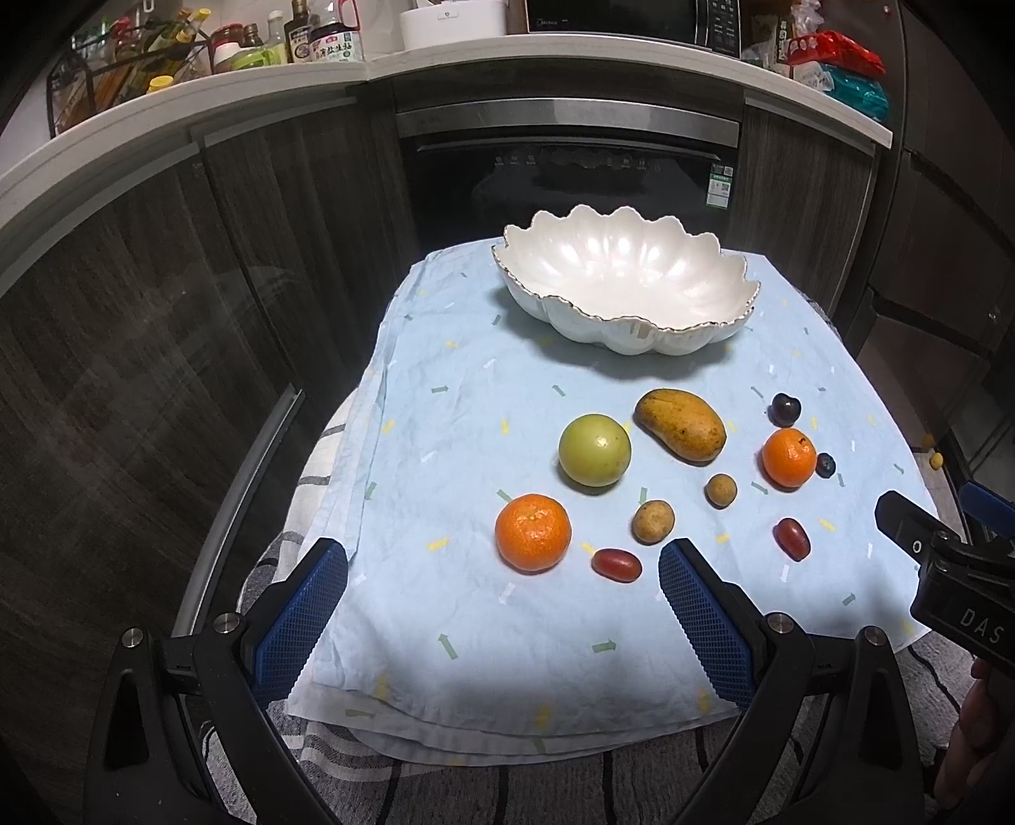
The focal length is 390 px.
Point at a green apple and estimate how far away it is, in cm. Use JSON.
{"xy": [595, 449], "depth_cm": 23.7}
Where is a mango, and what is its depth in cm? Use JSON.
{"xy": [681, 423], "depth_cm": 25.9}
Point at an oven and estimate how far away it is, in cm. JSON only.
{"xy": [564, 171], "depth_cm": 54.7}
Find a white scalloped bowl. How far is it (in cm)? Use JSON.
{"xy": [625, 294], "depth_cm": 41.5}
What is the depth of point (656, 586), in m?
0.21
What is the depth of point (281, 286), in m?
0.39
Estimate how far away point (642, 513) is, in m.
0.23
